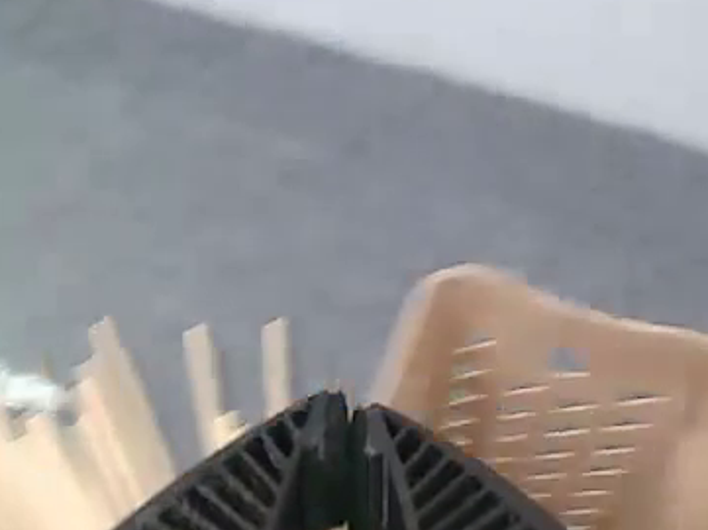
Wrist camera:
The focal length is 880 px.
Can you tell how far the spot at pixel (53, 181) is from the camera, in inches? 18.0 in
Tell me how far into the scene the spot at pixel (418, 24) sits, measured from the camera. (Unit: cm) 50.0 cm
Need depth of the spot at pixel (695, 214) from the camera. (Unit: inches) 17.6 in
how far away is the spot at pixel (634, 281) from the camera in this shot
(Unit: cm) 42.0 cm
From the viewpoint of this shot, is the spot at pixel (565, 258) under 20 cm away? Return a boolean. False
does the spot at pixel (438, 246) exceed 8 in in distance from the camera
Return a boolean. True
